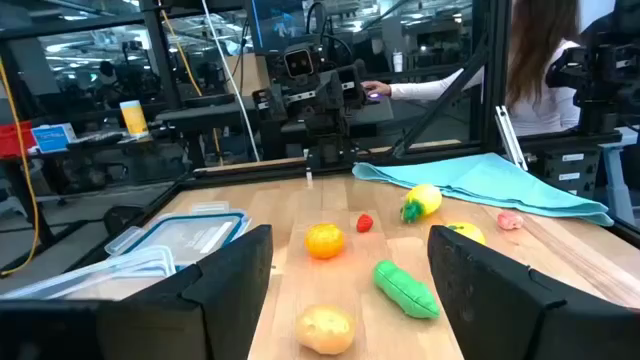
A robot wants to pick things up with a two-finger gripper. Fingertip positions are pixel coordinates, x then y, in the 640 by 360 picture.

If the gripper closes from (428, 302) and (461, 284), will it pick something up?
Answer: No

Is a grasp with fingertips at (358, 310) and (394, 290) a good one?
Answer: No

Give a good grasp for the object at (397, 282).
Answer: [[375, 313], [426, 281]]

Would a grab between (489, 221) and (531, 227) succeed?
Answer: Yes

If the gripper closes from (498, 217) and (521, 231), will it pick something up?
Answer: Yes

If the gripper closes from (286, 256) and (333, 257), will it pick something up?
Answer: No

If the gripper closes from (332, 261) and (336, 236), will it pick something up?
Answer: Yes

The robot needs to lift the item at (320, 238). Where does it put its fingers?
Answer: [[302, 248], [348, 250]]

